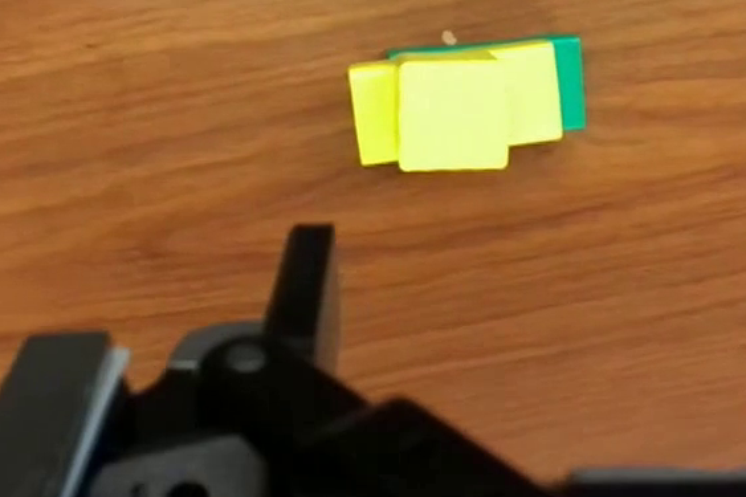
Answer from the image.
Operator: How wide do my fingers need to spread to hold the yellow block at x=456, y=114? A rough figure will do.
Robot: It measures about 3 centimeters.
